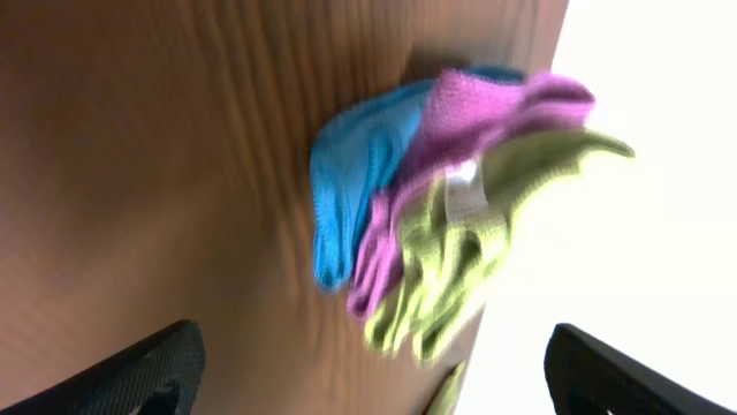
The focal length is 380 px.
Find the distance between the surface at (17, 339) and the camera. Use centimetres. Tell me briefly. The surface at (17, 339) sits 11.9 centimeters from the camera.
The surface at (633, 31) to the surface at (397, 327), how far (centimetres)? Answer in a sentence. The straight-line distance between the surface at (633, 31) and the surface at (397, 327) is 38.5 centimeters.
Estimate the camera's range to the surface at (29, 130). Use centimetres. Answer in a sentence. Looking through the camera, the surface at (29, 130) is about 9.9 centimeters away.
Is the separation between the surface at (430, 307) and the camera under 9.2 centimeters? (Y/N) N.
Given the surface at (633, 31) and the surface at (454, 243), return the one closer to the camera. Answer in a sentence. Weighing the surface at (633, 31) against the surface at (454, 243) for camera distance, the nearer is the surface at (454, 243).
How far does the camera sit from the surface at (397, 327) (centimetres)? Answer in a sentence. The z-distance from the camera to the surface at (397, 327) is 19.3 centimeters.
